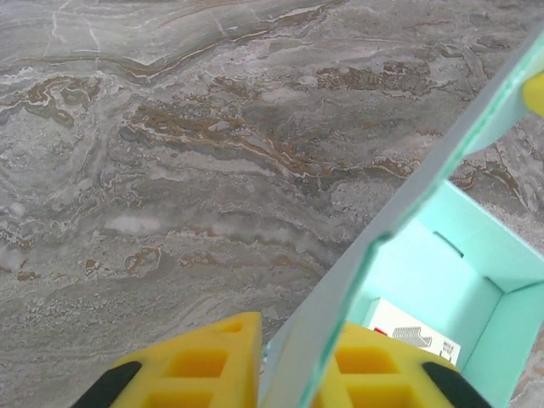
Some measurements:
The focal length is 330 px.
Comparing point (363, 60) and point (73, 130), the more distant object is point (363, 60).
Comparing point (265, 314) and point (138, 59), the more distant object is point (138, 59).
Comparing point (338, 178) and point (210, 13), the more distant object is point (210, 13).
